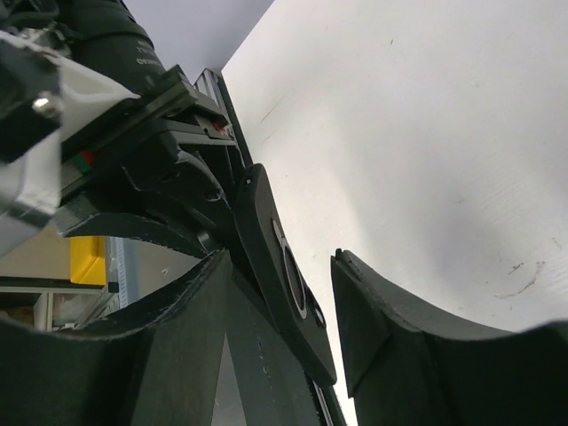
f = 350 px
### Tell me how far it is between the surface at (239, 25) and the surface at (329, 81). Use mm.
301

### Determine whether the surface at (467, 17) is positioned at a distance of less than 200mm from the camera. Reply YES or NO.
NO

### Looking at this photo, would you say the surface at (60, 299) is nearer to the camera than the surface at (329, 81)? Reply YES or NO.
NO

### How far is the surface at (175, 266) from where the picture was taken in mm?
692

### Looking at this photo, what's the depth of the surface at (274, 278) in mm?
186

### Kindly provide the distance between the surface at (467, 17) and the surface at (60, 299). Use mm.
2988

